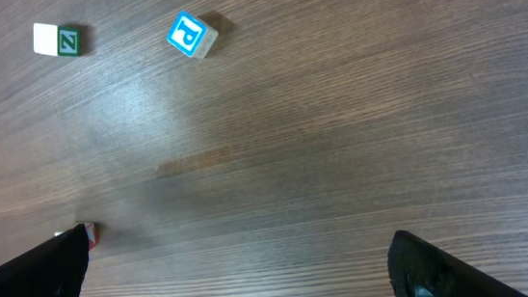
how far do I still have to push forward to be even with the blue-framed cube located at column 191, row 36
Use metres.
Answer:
0.207
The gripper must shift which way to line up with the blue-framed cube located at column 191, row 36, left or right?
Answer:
left
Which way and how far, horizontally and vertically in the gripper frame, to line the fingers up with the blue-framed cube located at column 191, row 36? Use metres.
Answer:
left 0.043, up 0.033
